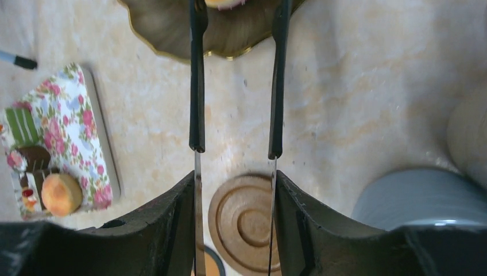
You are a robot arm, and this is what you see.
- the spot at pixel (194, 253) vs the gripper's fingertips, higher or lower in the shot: lower
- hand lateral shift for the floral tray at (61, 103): 28.7 cm left
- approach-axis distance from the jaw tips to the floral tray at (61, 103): 21.9 cm
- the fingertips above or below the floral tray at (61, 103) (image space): below
